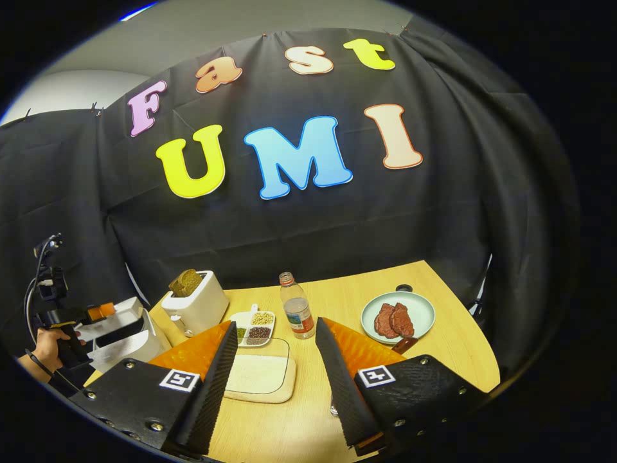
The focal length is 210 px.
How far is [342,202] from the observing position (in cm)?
74.8

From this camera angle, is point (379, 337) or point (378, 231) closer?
point (379, 337)

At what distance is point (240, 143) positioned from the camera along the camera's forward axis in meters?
0.678

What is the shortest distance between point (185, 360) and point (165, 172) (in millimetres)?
876

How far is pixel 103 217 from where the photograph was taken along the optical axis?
2.094ft

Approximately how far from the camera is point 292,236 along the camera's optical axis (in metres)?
0.789

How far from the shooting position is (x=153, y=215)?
0.737m

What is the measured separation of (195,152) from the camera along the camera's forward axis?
2.207ft

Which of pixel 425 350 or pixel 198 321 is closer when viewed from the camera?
pixel 425 350

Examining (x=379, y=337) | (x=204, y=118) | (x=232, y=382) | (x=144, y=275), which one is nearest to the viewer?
(x=232, y=382)

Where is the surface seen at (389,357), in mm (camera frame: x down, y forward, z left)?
(73, 84, -46)

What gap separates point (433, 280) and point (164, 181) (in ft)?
3.596

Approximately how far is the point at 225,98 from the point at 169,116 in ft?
0.889

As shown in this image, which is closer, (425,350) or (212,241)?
(425,350)

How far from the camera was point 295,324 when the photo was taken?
0.447 m

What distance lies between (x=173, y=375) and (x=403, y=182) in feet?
2.741

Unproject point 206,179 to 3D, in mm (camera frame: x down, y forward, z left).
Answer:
(-231, 708, 385)

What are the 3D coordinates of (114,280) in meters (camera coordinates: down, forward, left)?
(0.283, 0.673, 0.967)

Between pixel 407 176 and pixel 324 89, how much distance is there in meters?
0.486

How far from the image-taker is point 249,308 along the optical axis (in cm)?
62.2

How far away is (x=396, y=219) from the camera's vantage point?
0.760 meters

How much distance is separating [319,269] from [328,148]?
0.529m

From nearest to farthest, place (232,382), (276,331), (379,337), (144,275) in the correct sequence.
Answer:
(232,382) < (379,337) < (276,331) < (144,275)
